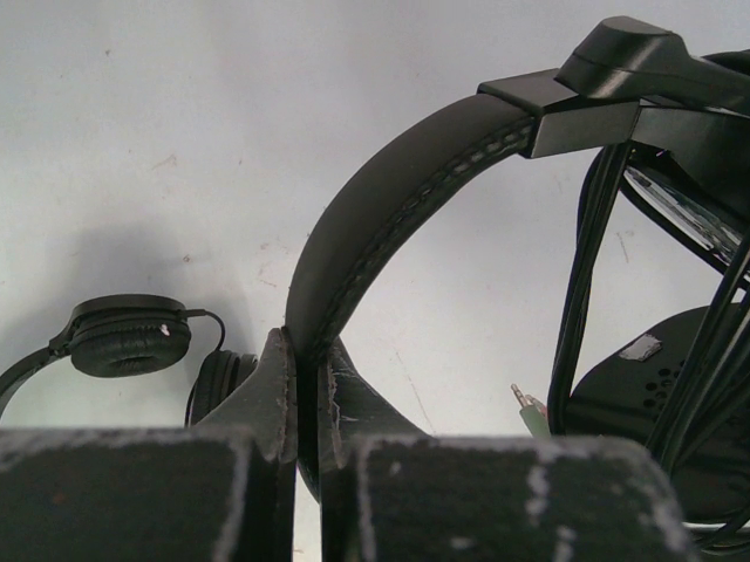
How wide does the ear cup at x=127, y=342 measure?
About 6.5 centimeters.

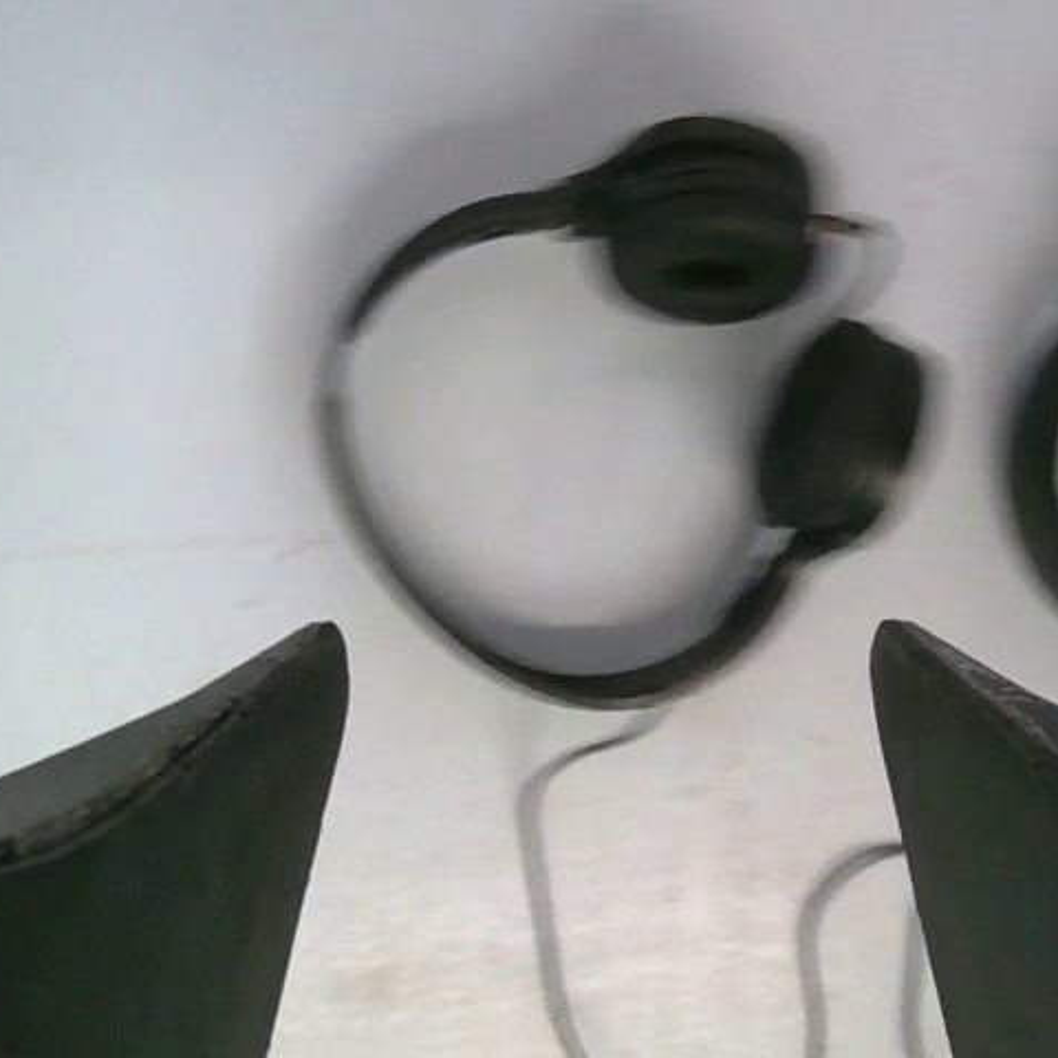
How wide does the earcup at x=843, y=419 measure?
About 4.5 centimeters.

